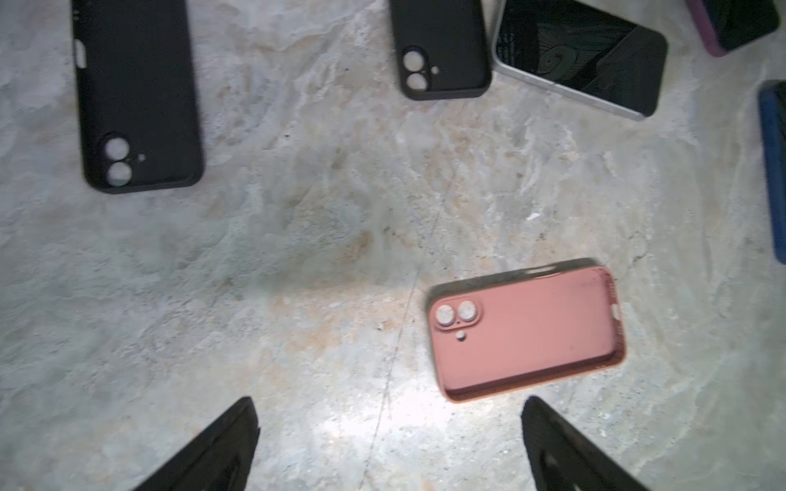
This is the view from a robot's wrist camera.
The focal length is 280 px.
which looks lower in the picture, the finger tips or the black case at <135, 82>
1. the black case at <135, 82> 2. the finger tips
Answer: 2.
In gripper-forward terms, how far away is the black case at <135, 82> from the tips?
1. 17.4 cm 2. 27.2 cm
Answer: 1.
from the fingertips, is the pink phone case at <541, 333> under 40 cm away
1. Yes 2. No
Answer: 1.
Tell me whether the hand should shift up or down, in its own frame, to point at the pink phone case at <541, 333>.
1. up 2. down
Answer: 2.
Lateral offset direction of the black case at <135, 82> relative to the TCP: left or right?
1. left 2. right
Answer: 1.
